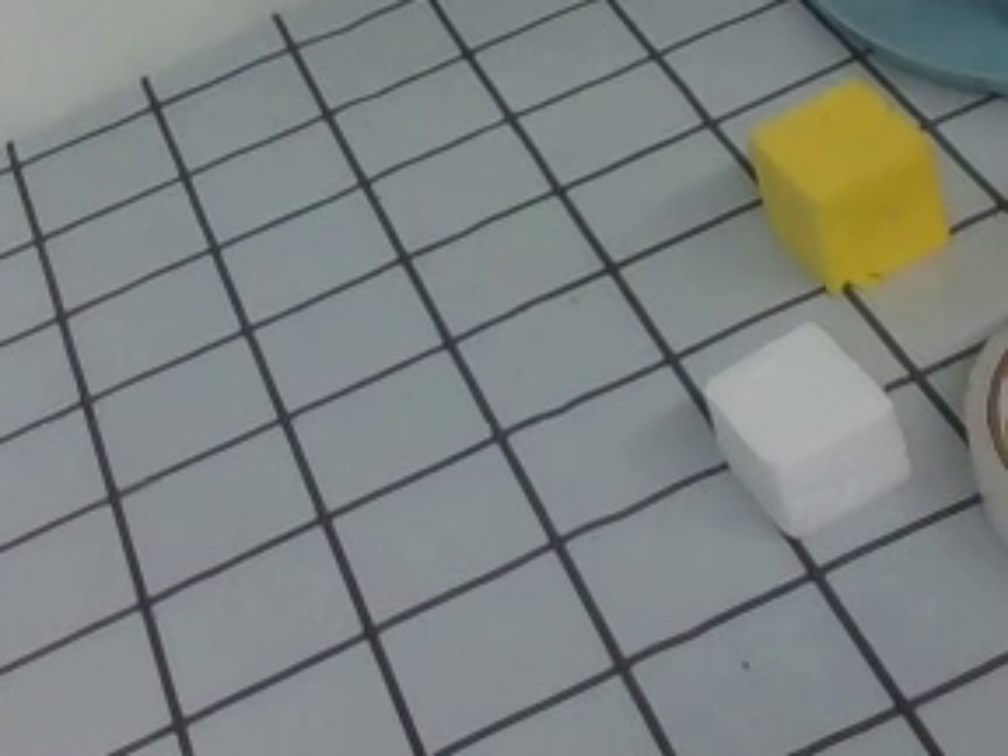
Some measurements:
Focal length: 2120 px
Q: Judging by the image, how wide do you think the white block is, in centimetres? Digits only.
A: 3.7
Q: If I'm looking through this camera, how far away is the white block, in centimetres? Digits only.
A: 47.5
